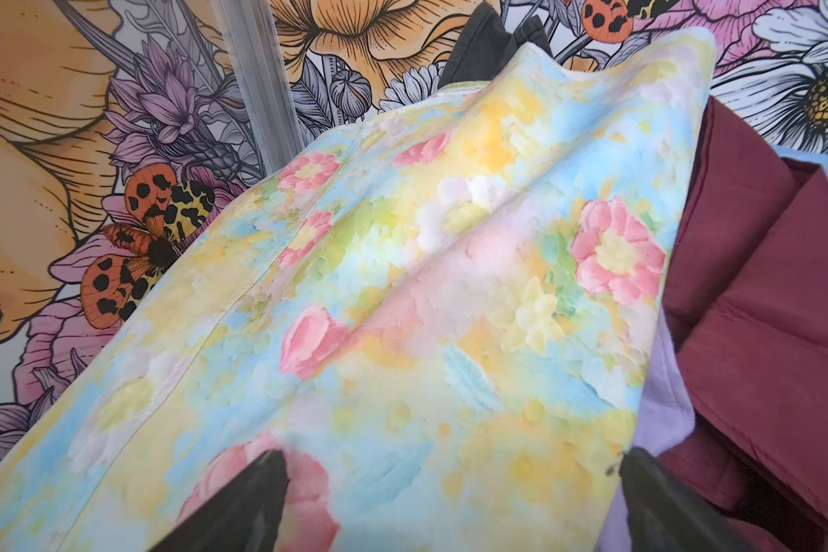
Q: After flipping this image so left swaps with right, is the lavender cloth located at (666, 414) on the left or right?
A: Left
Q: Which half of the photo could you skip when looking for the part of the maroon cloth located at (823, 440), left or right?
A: Left
